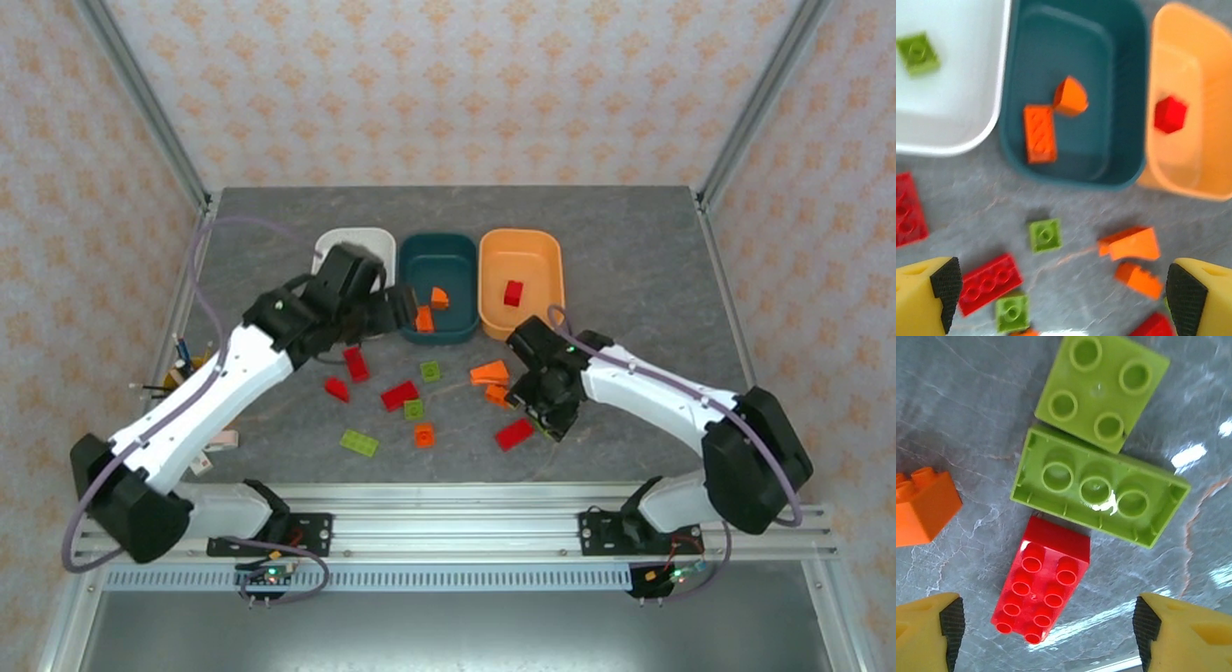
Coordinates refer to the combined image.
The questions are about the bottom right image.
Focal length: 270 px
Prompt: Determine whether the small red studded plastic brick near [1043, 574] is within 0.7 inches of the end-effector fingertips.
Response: no

